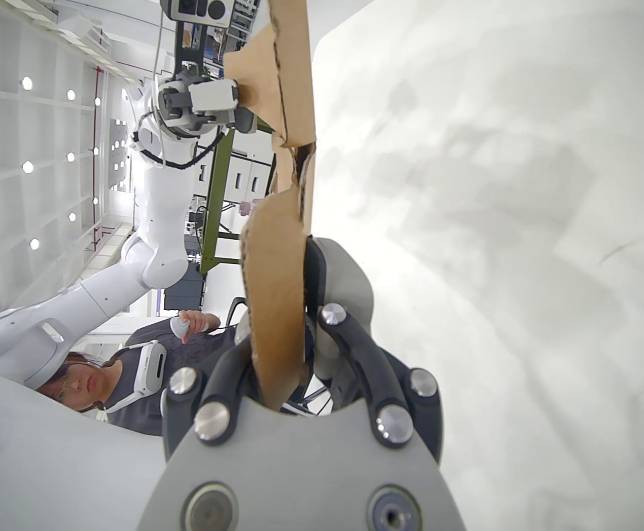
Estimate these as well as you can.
Operator: Which is closer to the camera if you compare the cardboard seen at 276,280 and pixel 73,204?
Robot: The cardboard seen at 276,280.
Operator: How far away does pixel 396,324 sit from the point where this was shot? Roughly is fine.
Robot: 322 millimetres.
Operator: Is pixel 59,244 in excess of 2000 millimetres from the lens?
Robot: Yes.
Operator: In this image, is pixel 72,175 over 2000 millimetres away from the camera?
Robot: Yes.
Operator: Between pixel 291,346 and pixel 407,22, how much farther out is the latter? Roughly is fine.
Robot: 214 millimetres.
Operator: does pixel 378,34 sit further than 200 millimetres away from the lens
Robot: Yes.
Operator: Measure how far the cardboard seen at 276,280 and pixel 378,34 are from each other. Roughly is fine.
Robot: 483 millimetres.
